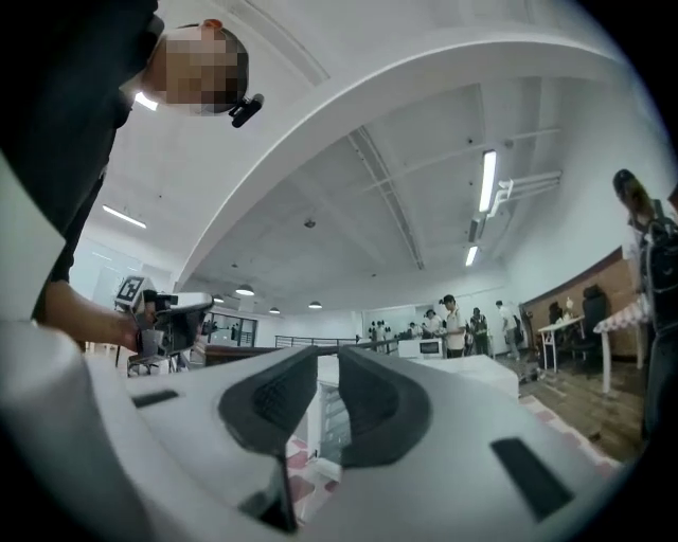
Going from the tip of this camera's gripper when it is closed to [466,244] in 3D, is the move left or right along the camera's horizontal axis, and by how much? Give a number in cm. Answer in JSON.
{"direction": "right", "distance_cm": 403.0}

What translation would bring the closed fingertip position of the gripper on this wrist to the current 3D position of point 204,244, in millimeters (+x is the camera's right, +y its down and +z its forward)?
(-1749, -410, 1754)

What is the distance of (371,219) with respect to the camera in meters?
3.55

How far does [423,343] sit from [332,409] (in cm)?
221.8

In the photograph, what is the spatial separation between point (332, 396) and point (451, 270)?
6.36 m

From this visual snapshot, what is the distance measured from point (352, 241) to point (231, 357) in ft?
13.17

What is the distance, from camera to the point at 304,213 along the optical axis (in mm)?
3389

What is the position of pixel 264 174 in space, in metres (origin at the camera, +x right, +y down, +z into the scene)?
(-0.499, -0.706, 1.027)

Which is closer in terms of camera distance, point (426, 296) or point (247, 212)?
point (247, 212)

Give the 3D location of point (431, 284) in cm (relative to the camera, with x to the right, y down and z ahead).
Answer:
(362.1, 52.8, 525.8)

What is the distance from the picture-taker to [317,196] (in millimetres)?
2951

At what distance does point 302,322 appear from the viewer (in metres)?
7.04

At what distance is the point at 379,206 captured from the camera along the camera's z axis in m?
3.16

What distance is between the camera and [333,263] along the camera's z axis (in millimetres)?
5574

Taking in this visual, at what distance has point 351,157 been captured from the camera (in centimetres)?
221.2

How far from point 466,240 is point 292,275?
246.25 inches

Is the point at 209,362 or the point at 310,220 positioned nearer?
the point at 209,362

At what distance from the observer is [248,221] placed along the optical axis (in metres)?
3.56

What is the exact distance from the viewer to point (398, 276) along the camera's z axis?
593.3 centimetres

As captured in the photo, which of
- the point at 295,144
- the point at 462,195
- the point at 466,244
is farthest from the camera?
the point at 466,244

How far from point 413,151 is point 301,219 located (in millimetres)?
2610

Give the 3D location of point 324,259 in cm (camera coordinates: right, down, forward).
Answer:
(-25.1, -33.2, 534.8)

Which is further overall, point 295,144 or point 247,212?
point 247,212

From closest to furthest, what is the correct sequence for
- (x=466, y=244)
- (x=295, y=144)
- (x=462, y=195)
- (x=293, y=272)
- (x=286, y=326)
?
(x=295, y=144) < (x=462, y=195) < (x=466, y=244) < (x=293, y=272) < (x=286, y=326)

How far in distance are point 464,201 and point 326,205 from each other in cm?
290.4

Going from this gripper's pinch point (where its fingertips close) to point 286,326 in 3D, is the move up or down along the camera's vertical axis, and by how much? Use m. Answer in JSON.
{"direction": "down", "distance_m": 2.665}

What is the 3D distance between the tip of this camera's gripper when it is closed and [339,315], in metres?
6.64
